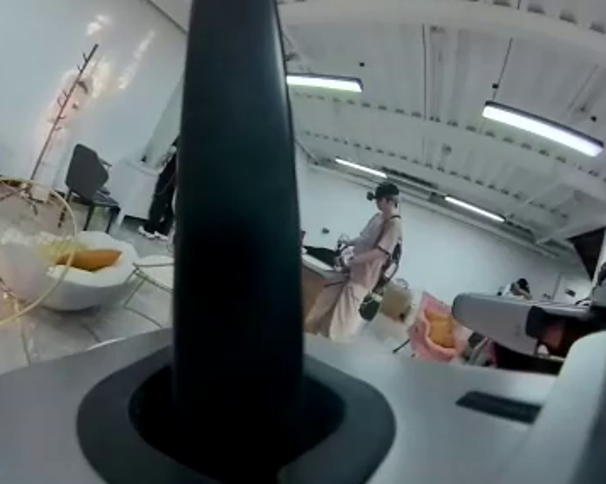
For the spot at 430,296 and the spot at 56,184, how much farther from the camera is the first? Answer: about 4.8 ft
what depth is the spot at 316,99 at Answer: about 12.4 ft
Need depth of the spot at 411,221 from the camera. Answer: about 17.7 ft
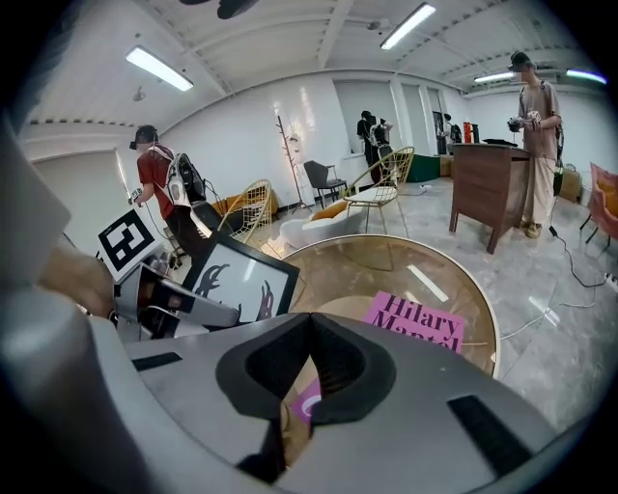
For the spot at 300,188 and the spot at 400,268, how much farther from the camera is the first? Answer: about 7.8 ft
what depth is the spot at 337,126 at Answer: about 8.3 ft
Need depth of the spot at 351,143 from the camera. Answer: about 9.1 ft
